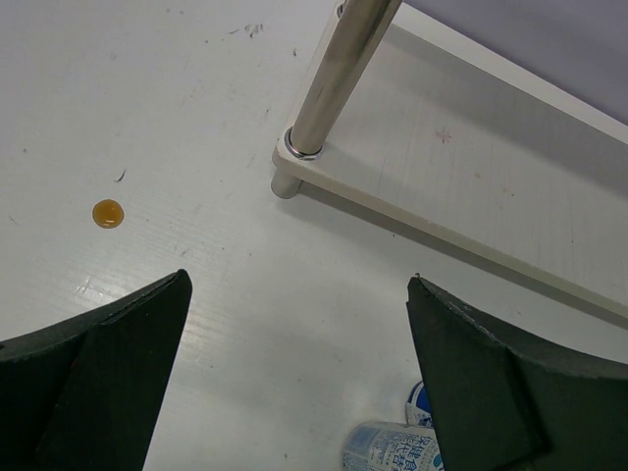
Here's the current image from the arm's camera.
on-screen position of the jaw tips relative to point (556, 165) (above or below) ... Below.
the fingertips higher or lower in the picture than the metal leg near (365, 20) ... Lower.
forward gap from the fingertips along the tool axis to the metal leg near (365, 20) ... 5 in.
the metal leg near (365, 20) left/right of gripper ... Right.
